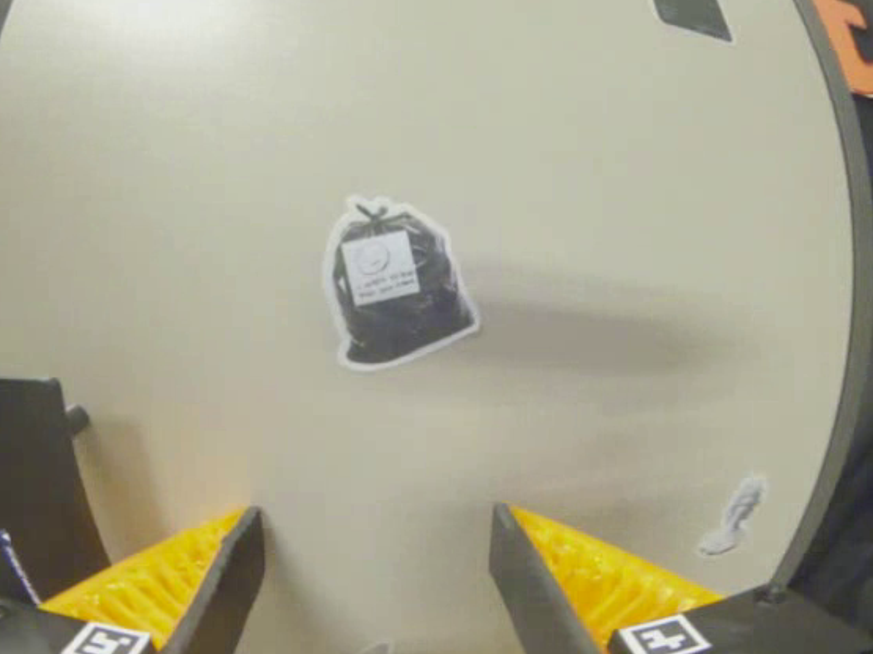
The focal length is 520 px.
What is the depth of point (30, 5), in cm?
11.4
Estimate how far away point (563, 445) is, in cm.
13.9
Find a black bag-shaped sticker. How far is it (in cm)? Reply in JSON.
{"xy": [408, 315], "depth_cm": 13.2}
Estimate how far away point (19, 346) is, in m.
0.125
